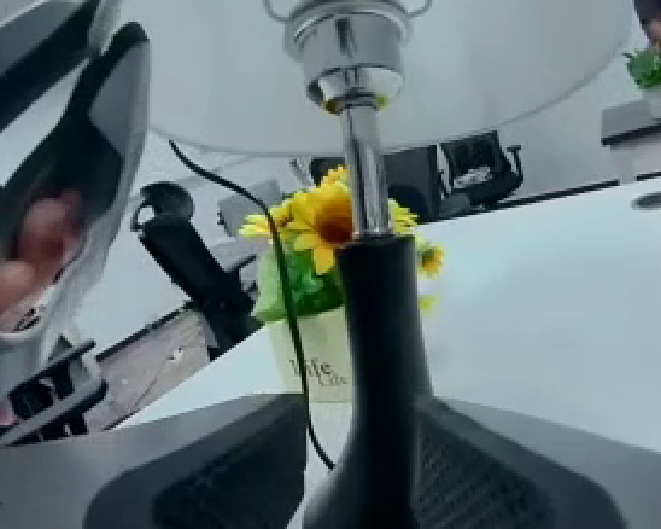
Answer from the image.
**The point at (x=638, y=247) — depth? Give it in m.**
0.309

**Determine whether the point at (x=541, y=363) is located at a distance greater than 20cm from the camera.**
yes

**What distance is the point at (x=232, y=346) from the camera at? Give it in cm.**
136.4

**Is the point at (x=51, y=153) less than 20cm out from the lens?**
yes

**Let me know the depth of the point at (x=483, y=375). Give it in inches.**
10.3

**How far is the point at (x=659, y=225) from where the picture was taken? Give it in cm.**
31.9

